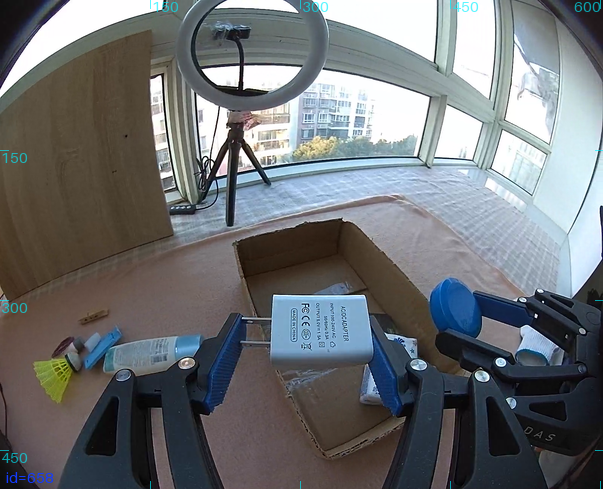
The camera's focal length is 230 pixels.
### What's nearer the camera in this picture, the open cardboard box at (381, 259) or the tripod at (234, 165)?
The open cardboard box.

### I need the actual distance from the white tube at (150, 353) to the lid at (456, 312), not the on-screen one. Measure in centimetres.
28.0 centimeters.

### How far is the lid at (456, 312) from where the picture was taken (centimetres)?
12.3 centimeters.

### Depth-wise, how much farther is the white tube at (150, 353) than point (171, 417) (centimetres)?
14.8 centimeters.

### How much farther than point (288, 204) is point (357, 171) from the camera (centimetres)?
19.1 centimeters.

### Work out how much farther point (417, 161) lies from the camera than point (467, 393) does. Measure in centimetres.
76.7 centimeters.

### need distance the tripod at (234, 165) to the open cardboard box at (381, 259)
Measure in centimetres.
31.0 centimeters.

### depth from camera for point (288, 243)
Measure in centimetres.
31.7 centimeters.

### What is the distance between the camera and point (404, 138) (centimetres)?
76.0 centimeters.

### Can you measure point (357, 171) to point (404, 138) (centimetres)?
31.1 centimeters.

